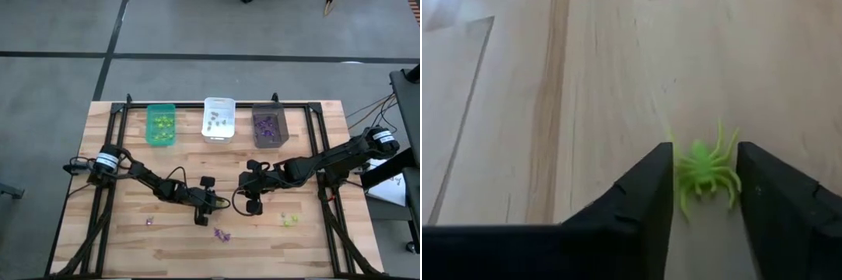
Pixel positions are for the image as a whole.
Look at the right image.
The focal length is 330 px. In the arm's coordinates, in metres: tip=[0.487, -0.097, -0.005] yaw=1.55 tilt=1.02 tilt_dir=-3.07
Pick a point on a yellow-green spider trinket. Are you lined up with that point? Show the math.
Yellow-green spider trinket: at (704, 167)
Going straight down, the gripper lands at: (708, 161)
Gap right in the image ≈ -0.001 m
Gap up in the image ≈ -0.003 m
Image right, in the arm's axes = (cos(yaw), sin(yaw)) = (cos(1.55), sin(1.55)) = (0.021, 1.000)
Image up, in the arm's axes = (-sin(yaw), cos(yaw)) = (-1.000, 0.021)
Move = gap right × image right + gap up × image up = -0.001 × (0.021, 1.000) + (-0.003) × (-1.000, 0.021) = (0.003, -0.001) m
Goal = tip + move = (0.487, -0.097) + (0.003, -0.001) = (0.490, -0.098) m
Distance to move = √(0.003² + (-0.001)²) = 0.003 m
Lined up (within 0.02 m)? 0.003 < 0.02, so yes
